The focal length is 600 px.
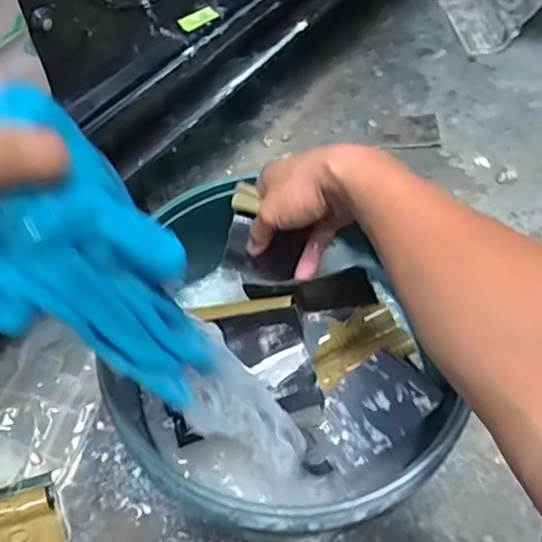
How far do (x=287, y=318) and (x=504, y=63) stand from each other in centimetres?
79.6

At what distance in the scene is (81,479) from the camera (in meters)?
0.715

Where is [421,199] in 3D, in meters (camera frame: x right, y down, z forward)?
(0.090, -0.044, 0.371)

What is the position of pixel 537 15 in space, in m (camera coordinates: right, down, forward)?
(0.459, -0.443, 1.076)

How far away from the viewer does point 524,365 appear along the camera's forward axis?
28.6 centimetres

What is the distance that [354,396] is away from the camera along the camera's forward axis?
1.774ft

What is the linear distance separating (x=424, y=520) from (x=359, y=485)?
20.5cm

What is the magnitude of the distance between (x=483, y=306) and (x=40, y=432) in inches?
24.68

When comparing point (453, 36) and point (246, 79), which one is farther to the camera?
point (453, 36)

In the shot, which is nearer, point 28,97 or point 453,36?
point 28,97

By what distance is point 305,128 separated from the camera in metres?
1.026

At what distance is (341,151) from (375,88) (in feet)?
2.260

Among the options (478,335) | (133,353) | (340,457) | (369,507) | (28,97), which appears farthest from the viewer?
(340,457)

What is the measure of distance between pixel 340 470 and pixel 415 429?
74 mm

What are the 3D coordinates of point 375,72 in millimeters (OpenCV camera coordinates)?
(185, -357, 1090)

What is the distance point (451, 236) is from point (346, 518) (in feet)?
0.697

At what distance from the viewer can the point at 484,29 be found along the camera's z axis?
112.5 cm

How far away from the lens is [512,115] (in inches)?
38.99

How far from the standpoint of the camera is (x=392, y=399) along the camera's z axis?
1.739ft

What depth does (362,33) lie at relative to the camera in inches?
45.03

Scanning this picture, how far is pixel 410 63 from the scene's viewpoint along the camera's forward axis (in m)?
1.090

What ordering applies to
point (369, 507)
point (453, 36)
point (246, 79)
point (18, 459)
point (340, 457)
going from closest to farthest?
point (369, 507)
point (340, 457)
point (18, 459)
point (246, 79)
point (453, 36)

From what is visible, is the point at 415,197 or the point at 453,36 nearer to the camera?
the point at 415,197
